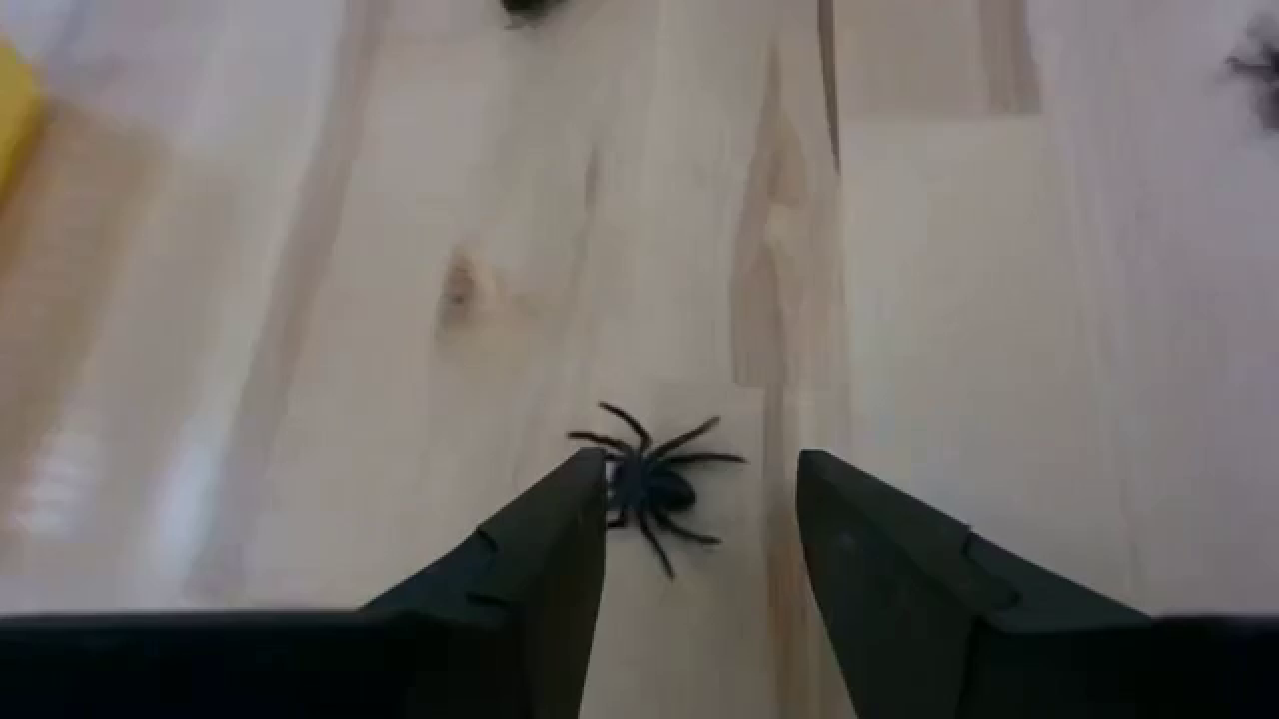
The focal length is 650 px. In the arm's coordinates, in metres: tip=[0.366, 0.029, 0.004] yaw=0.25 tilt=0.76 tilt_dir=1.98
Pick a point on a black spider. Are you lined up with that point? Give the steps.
Black spider: at (650, 480)
Spot straight below the gripper: (709, 493)
Error right in the image ~ -0.011 m
Error up in the image ~ 0.002 m
Image right, in the arm's axes = (cos(yaw), sin(yaw)) = (cos(0.25), sin(0.25)) = (0.969, 0.247)
Image up, in the arm's axes = (-sin(yaw), cos(yaw)) = (-0.247, 0.969)
Move = error right * image right + error up * image up = -0.011 * (0.969, 0.247) + 0.002 * (-0.247, 0.969) = (-0.011, -0.001) m
Goal = tip + move = (0.366, 0.029) + (-0.011, -0.001) = (0.355, 0.028) m
Distance to move = sqrt((-0.011)**2 + (-0.001)**2) = 0.011 m
Lined up (within 0.02 m)? 0.011 < 0.02, so yes
